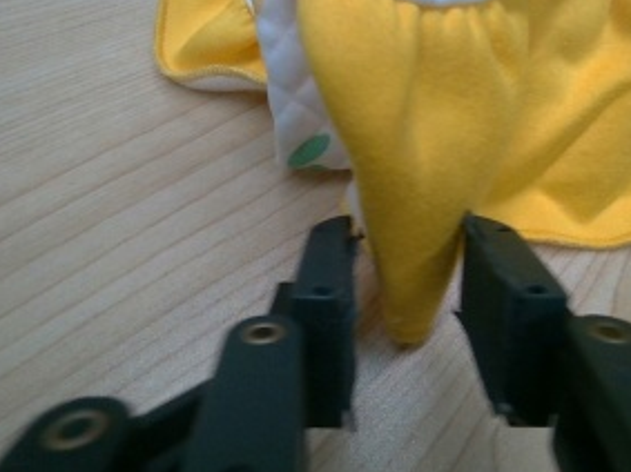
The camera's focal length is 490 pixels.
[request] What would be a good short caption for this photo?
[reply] A robot gripper reaches around a fold of yellow cloth.
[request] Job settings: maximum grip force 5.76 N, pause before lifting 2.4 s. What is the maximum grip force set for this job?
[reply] The maximum grip force is set to 5.76 N.
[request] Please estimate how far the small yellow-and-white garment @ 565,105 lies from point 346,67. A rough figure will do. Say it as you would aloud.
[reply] Eight centimetres
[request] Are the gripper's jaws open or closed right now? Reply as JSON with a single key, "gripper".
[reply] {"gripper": "open"}
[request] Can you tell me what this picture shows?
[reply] Two dark gripper jaws sit on either side of a hanging fold of yellow fabric with a white lining, above a light wood-grain surface.
